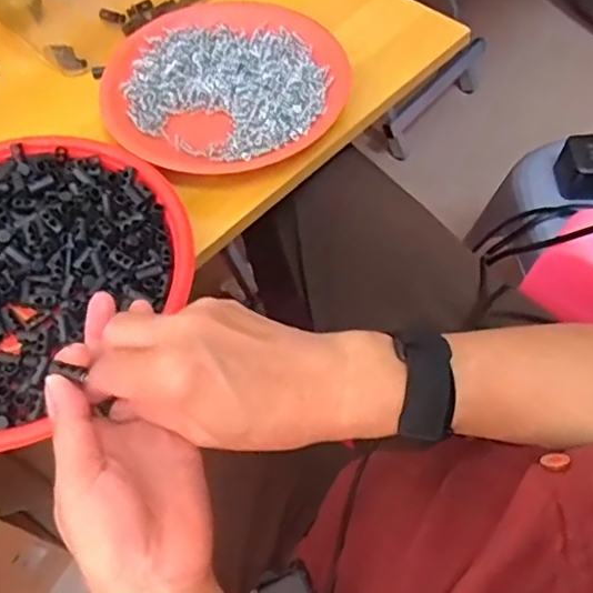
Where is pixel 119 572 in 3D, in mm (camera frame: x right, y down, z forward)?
(-80, 124, 277)

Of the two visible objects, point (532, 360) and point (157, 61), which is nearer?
point (532, 360)

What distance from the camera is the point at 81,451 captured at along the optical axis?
29.1 centimetres

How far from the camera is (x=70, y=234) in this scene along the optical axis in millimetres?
422

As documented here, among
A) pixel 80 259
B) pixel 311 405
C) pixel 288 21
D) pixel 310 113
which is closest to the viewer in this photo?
pixel 311 405

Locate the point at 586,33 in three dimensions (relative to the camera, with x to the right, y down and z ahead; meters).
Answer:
(0.587, -0.531, 1.281)

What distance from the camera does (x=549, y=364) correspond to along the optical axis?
0.317 metres

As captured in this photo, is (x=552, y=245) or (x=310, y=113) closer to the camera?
(x=552, y=245)

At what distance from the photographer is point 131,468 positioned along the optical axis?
311 millimetres

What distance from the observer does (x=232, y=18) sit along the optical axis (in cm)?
54.4

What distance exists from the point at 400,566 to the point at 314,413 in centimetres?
11.0

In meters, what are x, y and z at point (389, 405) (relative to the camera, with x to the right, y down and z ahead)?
(0.044, 0.052, 0.295)

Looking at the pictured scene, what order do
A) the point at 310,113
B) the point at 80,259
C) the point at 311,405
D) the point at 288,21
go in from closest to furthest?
the point at 311,405
the point at 80,259
the point at 310,113
the point at 288,21

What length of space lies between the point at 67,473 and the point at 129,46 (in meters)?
0.378

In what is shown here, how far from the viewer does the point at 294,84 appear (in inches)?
19.78

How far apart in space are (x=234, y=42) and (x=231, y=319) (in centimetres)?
32.9

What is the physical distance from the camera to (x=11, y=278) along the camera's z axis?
1.375ft

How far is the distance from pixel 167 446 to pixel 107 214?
0.184 metres

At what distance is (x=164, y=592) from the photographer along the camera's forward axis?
0.278 metres

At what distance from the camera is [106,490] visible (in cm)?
28.6

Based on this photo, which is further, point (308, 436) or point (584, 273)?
point (584, 273)

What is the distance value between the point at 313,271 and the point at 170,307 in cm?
15.9

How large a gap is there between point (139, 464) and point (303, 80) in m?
0.333
